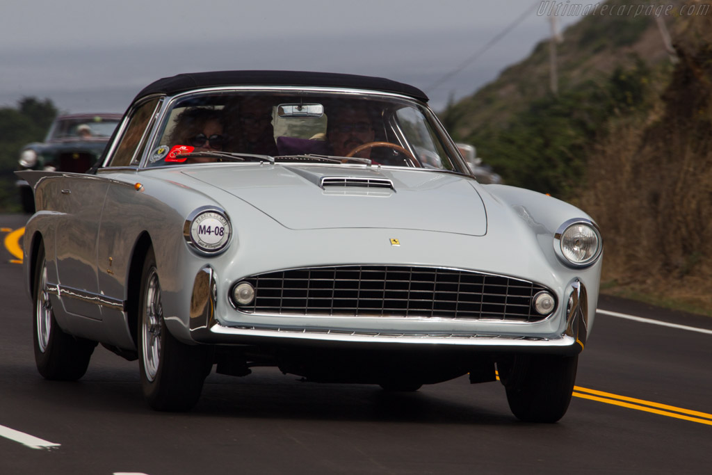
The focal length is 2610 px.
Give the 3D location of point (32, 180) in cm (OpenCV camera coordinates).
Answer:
(-208, -37, 1675)

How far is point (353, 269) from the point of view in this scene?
38.0 feet

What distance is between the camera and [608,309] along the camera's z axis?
26.8m

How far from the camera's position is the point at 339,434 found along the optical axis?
11758 millimetres

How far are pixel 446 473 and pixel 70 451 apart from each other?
5.09ft

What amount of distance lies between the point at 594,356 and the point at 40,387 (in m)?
6.51

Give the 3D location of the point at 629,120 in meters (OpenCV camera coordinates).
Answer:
(3.82, -1.63, 36.44)

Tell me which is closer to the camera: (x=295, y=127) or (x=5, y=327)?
(x=295, y=127)

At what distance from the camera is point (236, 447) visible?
10.8 metres

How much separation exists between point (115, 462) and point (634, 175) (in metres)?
24.6

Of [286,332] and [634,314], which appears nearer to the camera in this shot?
[286,332]

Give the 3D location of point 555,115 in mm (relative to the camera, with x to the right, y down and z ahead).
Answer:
(5563, -3386, 72562)

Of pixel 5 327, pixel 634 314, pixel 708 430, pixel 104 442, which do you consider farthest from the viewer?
pixel 634 314

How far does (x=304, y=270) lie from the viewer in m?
11.5

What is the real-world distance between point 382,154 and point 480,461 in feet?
13.1

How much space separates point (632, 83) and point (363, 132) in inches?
2199

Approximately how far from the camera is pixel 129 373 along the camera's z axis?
16.0 metres

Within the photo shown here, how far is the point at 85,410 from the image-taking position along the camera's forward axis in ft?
41.7

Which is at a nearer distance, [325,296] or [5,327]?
[325,296]

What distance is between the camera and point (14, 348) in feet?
58.6

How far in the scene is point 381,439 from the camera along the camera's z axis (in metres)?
11.6

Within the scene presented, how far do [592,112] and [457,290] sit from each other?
1564 inches

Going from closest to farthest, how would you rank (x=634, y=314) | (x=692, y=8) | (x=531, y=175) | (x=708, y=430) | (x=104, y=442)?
(x=104, y=442), (x=708, y=430), (x=634, y=314), (x=692, y=8), (x=531, y=175)
